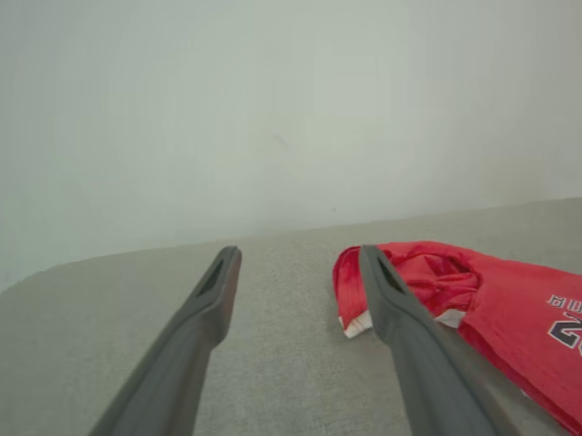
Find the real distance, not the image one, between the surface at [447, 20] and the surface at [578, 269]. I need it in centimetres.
Roughly 52.5cm.

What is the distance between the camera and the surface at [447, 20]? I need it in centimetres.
58.4cm from the camera.

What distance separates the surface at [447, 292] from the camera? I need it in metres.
Depth: 0.251m.

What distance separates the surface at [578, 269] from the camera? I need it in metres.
The surface at [578, 269] sits about 0.331m away.

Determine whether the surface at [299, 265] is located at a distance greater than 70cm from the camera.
no

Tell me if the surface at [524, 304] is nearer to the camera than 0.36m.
yes

